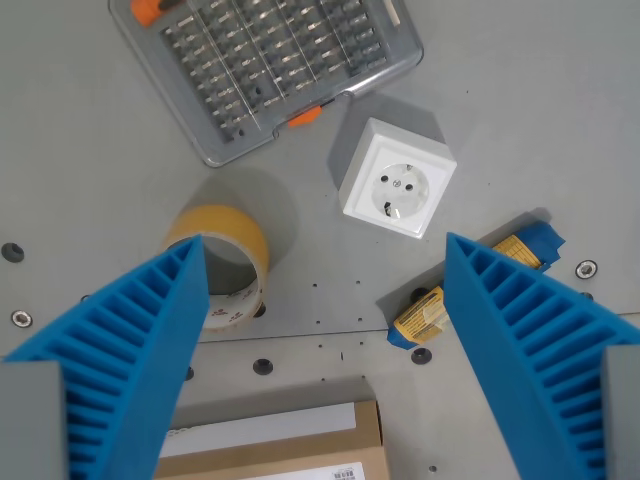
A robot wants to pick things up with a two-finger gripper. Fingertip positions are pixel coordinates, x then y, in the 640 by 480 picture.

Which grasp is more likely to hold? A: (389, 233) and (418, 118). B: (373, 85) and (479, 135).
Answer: A

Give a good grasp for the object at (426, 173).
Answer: [[340, 156], [447, 194]]

